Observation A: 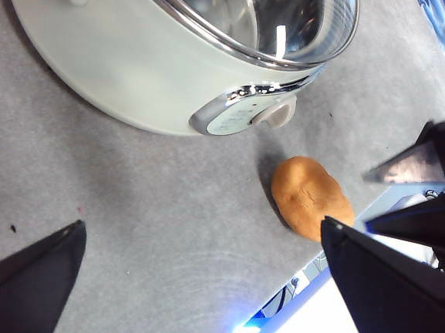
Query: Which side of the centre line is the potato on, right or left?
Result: Right.
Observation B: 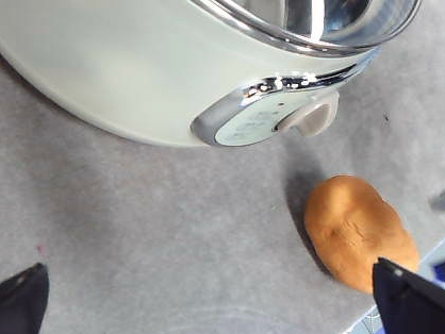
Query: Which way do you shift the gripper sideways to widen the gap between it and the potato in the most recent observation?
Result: Left.
